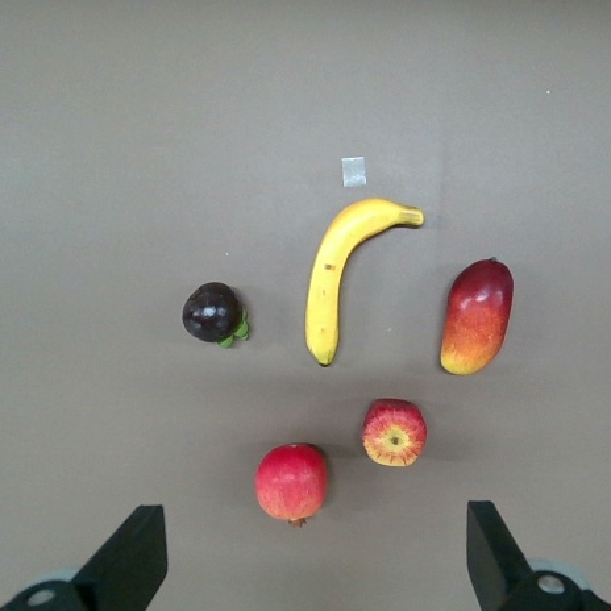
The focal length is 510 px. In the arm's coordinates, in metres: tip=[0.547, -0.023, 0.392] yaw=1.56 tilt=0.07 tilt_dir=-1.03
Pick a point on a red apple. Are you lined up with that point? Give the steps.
Red apple: pixel (393, 428)
Spot straight below the gripper: (363, 333)
Offset right in the image ≈ 0.030 m
Offset up in the image ≈ -0.087 m
Image right, in the arm's axes = (cos(yaw), sin(yaw)) = (cos(1.56), sin(1.56)) = (0.011, 1.000)
Image up, in the arm's axes = (-sin(yaw), cos(yaw)) = (-1.000, 0.011)
Move = offset right × image right + offset up × image up = 0.030 × (0.011, 1.000) + (-0.087) × (-1.000, 0.011) = (0.087, 0.029) m
New position = tip + move = (0.547, -0.023) + (0.087, 0.029) = (0.634, 0.006) m
Length of the move = √(0.087² + 0.029²) = 0.092 m
Lined up (within 0.02 m)? 0.092 ≥ 0.02, so no
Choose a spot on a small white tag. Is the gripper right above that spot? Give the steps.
Small white tag: pixel (352, 165)
Spot straight below the gripper: (363, 333)
Offset right in the image ≈ -0.009 m
Offset up in the image ≈ 0.179 m
Image right, in the arm's axes = (cos(yaw), sin(yaw)) = (cos(1.56), sin(1.56)) = (0.011, 1.000)
Image up, in the arm's axes = (-sin(yaw), cos(yaw)) = (-1.000, 0.011)
Move = offset right × image right + offset up × image up = -0.009 × (0.011, 1.000) + 0.179 × (-1.000, 0.011) = (-0.179, -0.007) m
New position = tip + move = (0.547, -0.023) + (-0.179, -0.007) = (0.368, -0.030) m
Length of the move = √((-0.179)² + (-0.007)²) = 0.179 m
Lined up (within 0.02 m)? 0.179 ≥ 0.02, so no
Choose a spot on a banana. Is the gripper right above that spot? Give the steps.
Banana: pixel (366, 217)
Spot straight below the gripper: (363, 333)
Offset right in the image ≈ 0.006 m
Offset up in the image ≈ 0.121 m
Image right, in the arm's axes = (cos(yaw), sin(yaw)) = (cos(1.56), sin(1.56)) = (0.011, 1.000)
Image up, in the arm's axes = (-sin(yaw), cos(yaw)) = (-1.000, 0.011)
Move = offset right × image right + offset up × image up = 0.006 × (0.011, 1.000) + 0.121 × (-1.000, 0.011) = (-0.121, 0.007) m
New position = tip + move = (0.547, -0.023) + (-0.121, 0.007) = (0.426, -0.016) m
Length of the move = √((-0.121)² + 0.007²) = 0.121 m
Lined up (within 0.02 m)? 0.121 ≥ 0.02, so no
